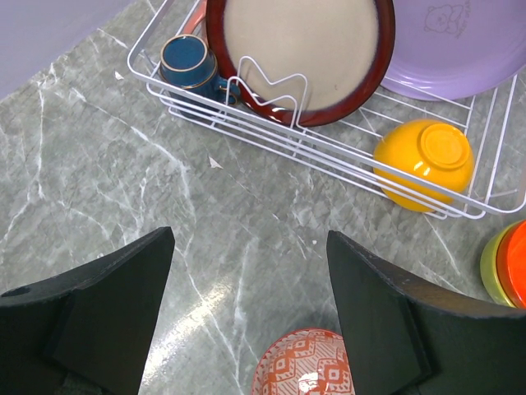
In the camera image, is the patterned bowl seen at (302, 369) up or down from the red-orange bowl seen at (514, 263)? down
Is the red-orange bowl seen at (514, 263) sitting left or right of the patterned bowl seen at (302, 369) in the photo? right
